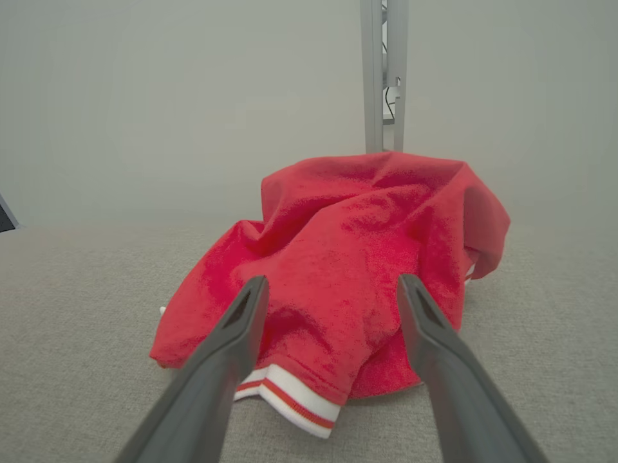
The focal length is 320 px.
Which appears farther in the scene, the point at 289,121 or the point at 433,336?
the point at 289,121

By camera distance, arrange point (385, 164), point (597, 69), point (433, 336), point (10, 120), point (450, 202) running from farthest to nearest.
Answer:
point (10, 120) > point (597, 69) > point (385, 164) > point (450, 202) > point (433, 336)

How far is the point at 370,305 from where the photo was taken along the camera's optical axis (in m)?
0.141

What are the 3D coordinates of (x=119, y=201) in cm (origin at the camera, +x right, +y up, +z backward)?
(-44.9, 7.1, -77.7)

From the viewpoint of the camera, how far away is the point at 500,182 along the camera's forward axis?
22.96 inches

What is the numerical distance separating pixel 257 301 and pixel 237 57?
0.588 m

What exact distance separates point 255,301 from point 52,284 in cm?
33.3

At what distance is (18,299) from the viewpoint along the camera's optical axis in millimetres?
305

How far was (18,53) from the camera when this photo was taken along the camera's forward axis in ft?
2.080

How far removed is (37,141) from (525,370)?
0.969 metres

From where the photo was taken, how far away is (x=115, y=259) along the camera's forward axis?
355 millimetres

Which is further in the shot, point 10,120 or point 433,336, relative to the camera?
point 10,120

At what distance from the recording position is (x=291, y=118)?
0.603 m

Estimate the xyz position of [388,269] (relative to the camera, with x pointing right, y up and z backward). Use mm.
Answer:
(41, -19, -161)

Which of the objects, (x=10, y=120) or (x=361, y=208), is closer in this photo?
(x=361, y=208)

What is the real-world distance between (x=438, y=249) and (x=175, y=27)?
625mm

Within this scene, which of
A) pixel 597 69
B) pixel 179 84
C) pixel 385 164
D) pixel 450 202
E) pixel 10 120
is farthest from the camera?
pixel 10 120

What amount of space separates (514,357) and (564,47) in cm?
52.8

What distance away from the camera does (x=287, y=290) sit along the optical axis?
15.5 cm

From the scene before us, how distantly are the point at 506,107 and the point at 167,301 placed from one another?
0.583 meters

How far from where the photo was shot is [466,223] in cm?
16.6

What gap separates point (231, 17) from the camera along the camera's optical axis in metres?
0.538

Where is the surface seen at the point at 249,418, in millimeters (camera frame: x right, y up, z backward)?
(-32, -101, -172)
